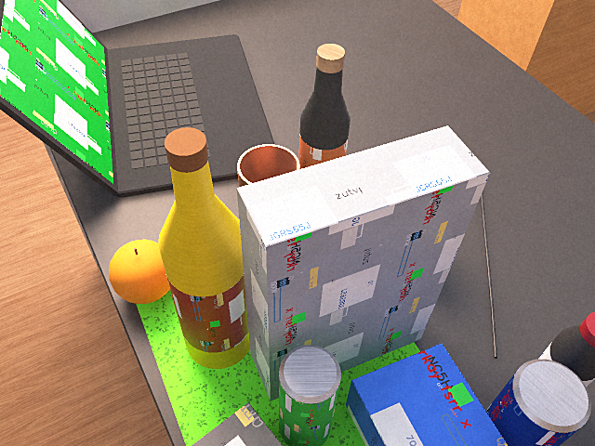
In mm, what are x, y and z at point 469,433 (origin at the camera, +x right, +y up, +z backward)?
(158, -193, -514)

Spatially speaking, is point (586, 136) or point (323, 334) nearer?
point (323, 334)

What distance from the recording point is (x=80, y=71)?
2.727 feet

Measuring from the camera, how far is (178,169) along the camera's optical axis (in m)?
0.409

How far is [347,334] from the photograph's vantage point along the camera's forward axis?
1.793 feet

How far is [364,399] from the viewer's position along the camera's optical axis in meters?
0.532

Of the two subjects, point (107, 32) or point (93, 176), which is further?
point (107, 32)

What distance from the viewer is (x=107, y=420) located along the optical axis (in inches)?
48.91

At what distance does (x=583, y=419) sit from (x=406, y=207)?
242mm

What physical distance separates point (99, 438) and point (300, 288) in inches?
38.53

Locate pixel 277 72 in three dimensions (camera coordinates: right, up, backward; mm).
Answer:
(-34, 259, -962)

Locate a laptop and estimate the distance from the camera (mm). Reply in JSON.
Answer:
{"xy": [125, 97], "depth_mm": 889}

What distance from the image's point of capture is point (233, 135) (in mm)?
841

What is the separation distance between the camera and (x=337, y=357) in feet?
1.902

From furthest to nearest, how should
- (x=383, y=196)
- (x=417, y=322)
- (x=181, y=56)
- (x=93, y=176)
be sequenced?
1. (x=181, y=56)
2. (x=93, y=176)
3. (x=417, y=322)
4. (x=383, y=196)

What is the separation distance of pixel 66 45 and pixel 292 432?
0.646m

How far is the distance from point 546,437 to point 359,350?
7.54 inches

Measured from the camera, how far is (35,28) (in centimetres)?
76.7
